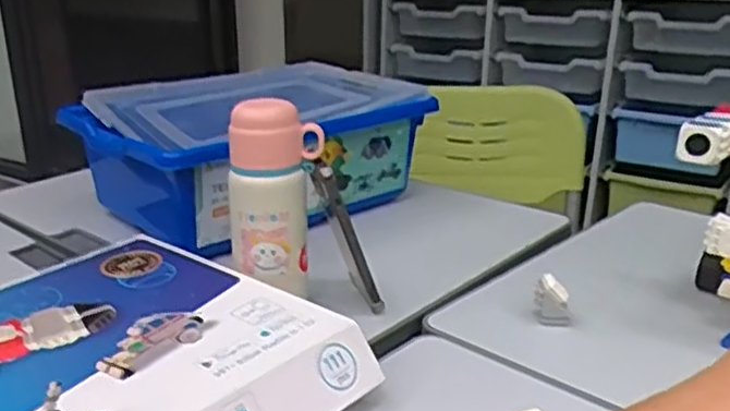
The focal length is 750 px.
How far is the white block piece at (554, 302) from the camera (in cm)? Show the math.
Opposite edges: (549, 273), (553, 325)
True span ≈ 4.9 cm
Span in the image = √((553 − 549)² + (325 − 273)²) = 52 px
Distance = focal length × true span / span in the image = 750 × 4.9 / 52 = 70.7 cm
